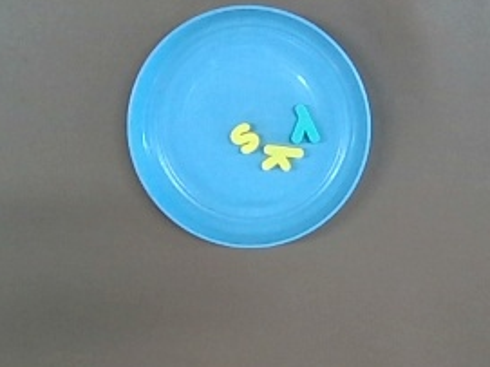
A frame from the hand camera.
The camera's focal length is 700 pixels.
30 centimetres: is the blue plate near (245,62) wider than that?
No.
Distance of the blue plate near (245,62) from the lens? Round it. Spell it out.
Fifty-eight centimetres.
